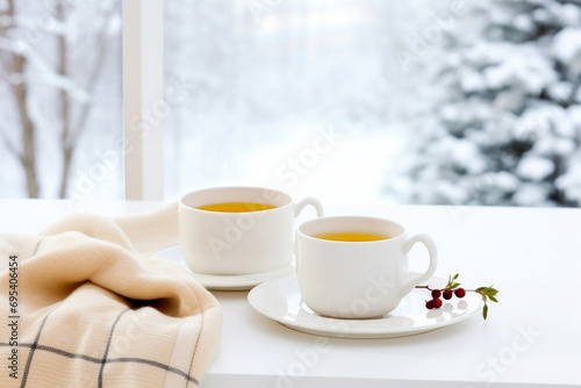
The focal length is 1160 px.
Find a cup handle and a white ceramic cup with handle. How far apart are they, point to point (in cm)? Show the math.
Cup handle: pixel (430, 267), depth ≈ 86.9 cm
White ceramic cup with handle: pixel (239, 230), depth ≈ 93.5 cm
Gap across the image ≈ 14.7 cm
Depth gap = 93.5 - 86.9 = 6.6 cm
Straight-line distance = √(gap across the image² + depth gap²) = √(14.7² + 6.6²) = 16.1 cm
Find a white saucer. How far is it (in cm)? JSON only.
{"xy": [384, 327], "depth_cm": 84.9}
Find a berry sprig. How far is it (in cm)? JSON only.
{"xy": [458, 293], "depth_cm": 90.0}
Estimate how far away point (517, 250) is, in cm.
108.1
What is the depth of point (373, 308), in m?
0.862
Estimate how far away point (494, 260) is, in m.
1.046
